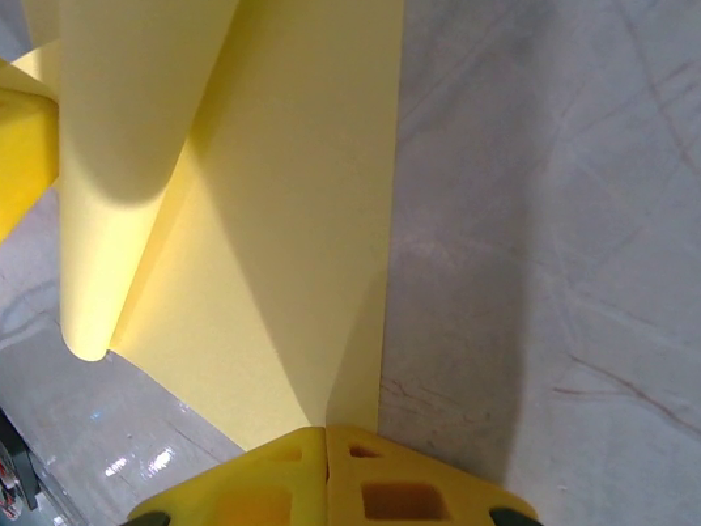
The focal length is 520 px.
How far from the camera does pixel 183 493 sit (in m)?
0.07

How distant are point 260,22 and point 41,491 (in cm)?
40.5

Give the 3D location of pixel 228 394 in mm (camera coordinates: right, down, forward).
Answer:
(-27, 29, 112)

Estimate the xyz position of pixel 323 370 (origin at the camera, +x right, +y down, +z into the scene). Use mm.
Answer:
(-5, 18, 87)

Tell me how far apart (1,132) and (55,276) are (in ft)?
0.28

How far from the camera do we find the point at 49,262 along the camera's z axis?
162mm

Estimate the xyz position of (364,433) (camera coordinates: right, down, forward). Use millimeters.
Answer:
(2, 28, 86)

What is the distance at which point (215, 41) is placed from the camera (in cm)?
7.0

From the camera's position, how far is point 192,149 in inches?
3.43

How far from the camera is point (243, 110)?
2.98 inches

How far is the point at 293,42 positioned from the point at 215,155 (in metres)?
0.03

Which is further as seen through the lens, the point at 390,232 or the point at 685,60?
the point at 390,232

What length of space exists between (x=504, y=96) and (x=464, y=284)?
0.074ft

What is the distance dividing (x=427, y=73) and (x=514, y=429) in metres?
0.04

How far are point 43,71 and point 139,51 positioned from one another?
0.205ft

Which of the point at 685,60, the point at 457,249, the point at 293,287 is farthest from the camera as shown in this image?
the point at 293,287

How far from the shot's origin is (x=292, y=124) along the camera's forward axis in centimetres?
7.1

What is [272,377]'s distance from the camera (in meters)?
0.10

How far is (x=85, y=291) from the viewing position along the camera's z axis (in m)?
0.11

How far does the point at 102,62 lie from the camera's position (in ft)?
0.23

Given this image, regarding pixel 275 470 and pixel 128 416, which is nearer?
pixel 275 470

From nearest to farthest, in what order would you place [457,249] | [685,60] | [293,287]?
1. [685,60]
2. [457,249]
3. [293,287]

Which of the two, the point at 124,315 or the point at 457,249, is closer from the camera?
the point at 457,249
